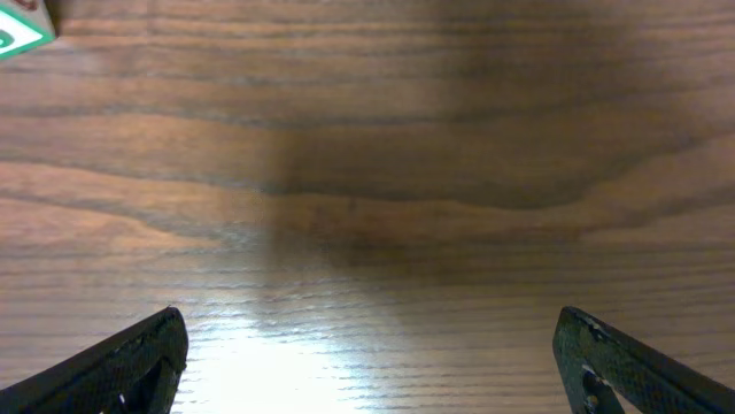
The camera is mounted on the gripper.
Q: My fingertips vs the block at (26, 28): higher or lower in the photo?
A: lower
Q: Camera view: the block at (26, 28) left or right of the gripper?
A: left
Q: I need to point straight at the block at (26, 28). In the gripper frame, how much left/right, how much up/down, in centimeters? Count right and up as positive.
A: [-12.6, 7.4]
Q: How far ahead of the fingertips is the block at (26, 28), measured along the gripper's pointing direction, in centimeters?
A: 8.0
